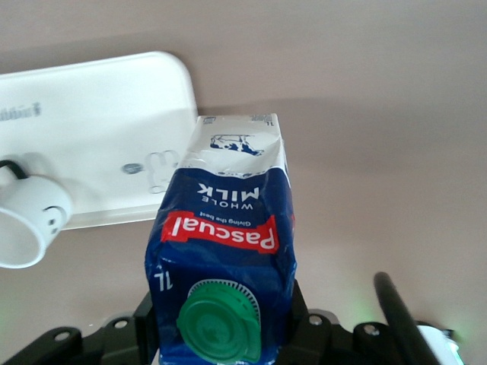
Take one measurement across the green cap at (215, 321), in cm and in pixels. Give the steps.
Physical size ≈ 3.5 cm
Edges: (176, 323), (259, 320)
Size in pixels = √((259 − 176)² + (323 − 320)²) = 83 px
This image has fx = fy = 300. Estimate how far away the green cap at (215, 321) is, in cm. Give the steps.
Depth = focal length × physical size / size in pixels = 300 × 3.5 / 83 = 12.7 cm
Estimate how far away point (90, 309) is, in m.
0.548
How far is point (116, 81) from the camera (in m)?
0.342
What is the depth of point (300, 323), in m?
0.111
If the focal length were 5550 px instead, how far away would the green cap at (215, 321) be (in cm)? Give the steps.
Depth = focal length × physical size / size in pixels = 5550 × 3.5 / 83 = 234.0 cm
